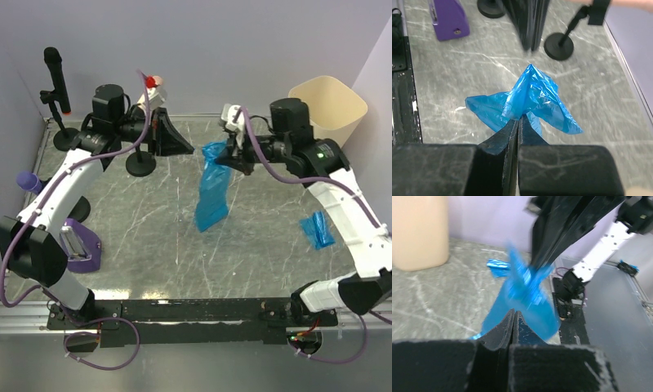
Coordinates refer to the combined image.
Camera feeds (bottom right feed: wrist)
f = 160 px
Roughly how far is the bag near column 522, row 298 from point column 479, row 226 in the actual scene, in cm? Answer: 62.8 centimetres
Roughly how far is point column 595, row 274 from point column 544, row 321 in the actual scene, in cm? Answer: 73.6 centimetres
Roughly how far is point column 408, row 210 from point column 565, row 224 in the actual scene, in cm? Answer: 41.2 centimetres
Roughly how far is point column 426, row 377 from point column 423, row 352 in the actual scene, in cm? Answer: 0.5 centimetres
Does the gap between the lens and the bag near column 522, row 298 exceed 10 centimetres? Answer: yes
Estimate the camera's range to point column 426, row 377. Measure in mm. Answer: 30 millimetres
